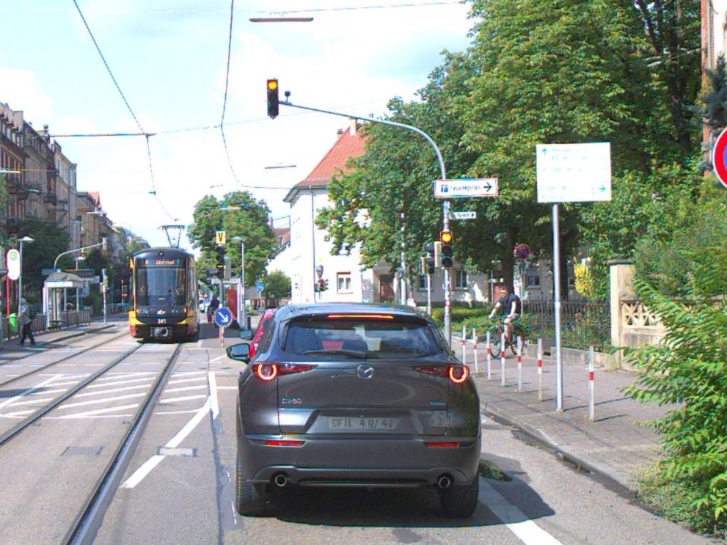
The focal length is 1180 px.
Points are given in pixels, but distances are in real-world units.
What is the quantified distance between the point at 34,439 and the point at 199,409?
4169 mm

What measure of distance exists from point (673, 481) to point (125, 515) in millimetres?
4572

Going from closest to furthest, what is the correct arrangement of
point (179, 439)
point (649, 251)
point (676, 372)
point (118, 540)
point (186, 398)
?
point (118, 540) < point (676, 372) < point (179, 439) < point (186, 398) < point (649, 251)

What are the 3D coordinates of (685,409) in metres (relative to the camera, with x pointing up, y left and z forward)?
(-0.94, -2.30, 8.59)

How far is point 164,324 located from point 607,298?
23524mm

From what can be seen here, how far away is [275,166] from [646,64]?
28.5m

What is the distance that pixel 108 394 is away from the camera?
19.7m

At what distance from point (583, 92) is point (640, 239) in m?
11.8

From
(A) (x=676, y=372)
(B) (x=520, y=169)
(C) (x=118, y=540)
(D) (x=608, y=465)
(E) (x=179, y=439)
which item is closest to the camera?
(C) (x=118, y=540)

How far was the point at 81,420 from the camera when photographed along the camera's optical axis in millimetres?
15392

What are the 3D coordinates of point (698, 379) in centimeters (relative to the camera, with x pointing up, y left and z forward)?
(-75, -242, 871)

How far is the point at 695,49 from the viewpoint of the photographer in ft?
126

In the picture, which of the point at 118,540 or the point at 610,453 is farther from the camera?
the point at 610,453

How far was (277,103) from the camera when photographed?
27.9m

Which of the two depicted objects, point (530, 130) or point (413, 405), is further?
point (530, 130)

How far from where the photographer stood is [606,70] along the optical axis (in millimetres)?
39534

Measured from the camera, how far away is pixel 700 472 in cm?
914

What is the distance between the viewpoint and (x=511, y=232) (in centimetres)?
4902

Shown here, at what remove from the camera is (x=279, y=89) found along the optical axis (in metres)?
27.8

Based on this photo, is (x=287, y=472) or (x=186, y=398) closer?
(x=287, y=472)

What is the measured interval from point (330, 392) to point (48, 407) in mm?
10569

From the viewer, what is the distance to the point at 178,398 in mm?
18910

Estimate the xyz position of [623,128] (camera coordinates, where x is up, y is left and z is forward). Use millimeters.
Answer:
(4084, -7737, 35788)
